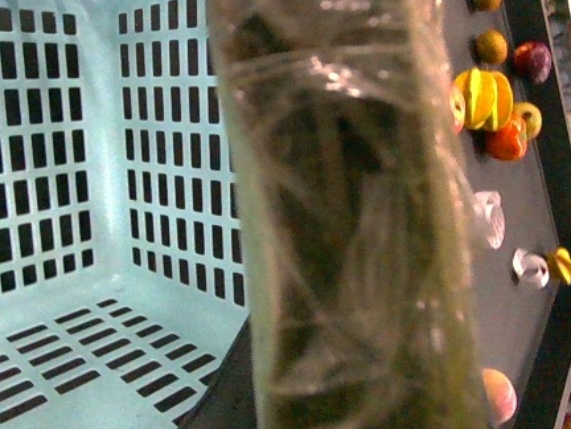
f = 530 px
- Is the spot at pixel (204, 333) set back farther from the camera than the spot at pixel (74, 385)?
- Yes
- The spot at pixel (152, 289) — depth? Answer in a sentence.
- Its depth is about 35.8 cm.
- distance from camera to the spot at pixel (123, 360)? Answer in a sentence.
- It's 29.8 cm away.
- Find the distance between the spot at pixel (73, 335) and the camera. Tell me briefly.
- 31.6 cm.
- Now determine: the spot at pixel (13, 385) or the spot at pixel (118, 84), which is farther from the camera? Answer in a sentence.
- The spot at pixel (118, 84) sits farther back.
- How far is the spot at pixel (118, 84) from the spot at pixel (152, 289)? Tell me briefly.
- Estimated: 14.0 cm.
